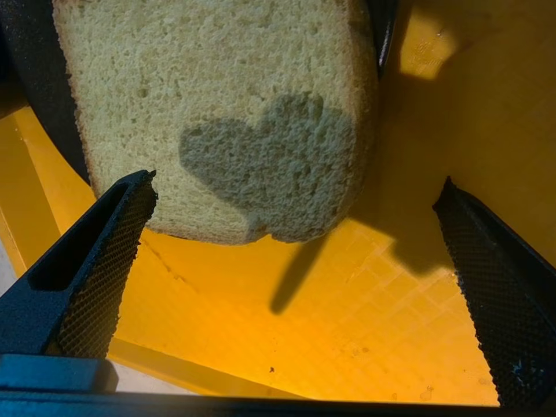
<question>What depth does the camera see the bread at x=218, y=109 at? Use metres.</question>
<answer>0.120 metres, roughly.</answer>
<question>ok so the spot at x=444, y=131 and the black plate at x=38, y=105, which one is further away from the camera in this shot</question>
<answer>The black plate at x=38, y=105, by depth.</answer>
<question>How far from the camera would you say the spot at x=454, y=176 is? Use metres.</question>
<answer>Maybe 0.120 metres.</answer>
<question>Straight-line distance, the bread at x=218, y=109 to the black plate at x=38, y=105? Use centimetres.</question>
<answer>It's about 12.3 centimetres.</answer>
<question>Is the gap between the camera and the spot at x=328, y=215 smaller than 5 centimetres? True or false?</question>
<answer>false</answer>
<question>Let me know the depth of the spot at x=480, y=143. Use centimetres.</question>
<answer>Around 11.4 centimetres.</answer>
